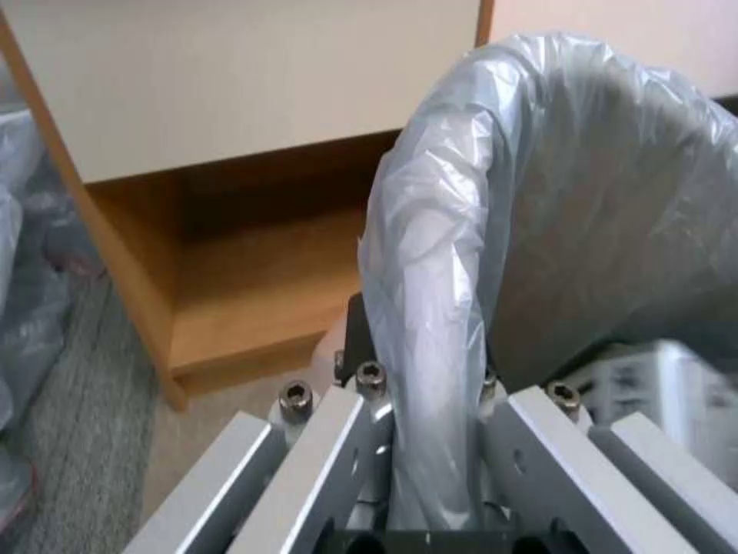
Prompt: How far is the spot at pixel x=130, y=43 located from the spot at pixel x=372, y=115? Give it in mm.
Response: 202 mm

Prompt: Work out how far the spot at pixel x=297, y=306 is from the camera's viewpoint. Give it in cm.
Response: 53.6 cm

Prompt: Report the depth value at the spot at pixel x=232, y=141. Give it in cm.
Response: 34.1 cm

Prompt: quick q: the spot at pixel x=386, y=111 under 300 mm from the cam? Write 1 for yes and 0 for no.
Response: 0

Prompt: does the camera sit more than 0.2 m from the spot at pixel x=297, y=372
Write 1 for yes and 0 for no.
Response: 1

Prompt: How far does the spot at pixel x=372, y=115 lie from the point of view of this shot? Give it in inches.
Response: 14.4 in

